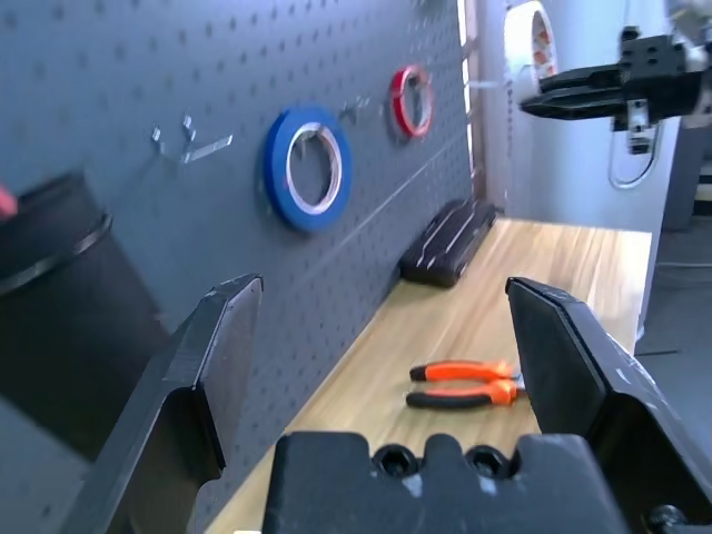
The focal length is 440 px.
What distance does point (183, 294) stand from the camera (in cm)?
32.7

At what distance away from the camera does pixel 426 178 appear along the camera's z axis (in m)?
0.647

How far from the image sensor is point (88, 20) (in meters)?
0.251

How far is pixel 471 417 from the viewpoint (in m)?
0.412

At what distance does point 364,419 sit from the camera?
1.430ft

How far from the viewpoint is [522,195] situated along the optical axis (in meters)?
1.077

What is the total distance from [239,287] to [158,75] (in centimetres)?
24.1

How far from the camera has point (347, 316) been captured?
51.6 centimetres

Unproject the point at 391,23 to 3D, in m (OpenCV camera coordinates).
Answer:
(0.045, -0.287, 0.515)

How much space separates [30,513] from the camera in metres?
0.260

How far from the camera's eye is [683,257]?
4.717 feet

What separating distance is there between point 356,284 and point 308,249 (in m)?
0.102

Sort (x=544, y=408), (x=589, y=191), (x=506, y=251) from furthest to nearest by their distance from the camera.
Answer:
(x=589, y=191) → (x=506, y=251) → (x=544, y=408)

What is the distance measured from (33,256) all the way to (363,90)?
0.403 meters

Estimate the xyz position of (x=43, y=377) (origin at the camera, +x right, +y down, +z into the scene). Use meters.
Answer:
(-0.121, 0.044, 0.171)

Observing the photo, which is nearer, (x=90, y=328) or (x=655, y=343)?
(x=90, y=328)

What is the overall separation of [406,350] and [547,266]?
23.4 cm

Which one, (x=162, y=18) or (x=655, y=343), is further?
(x=655, y=343)

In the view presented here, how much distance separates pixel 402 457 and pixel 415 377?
41.6 cm

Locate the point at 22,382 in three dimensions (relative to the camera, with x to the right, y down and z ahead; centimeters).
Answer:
(-13.0, 4.5, 17.2)

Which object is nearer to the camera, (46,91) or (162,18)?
(46,91)

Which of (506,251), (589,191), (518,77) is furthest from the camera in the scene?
(589,191)
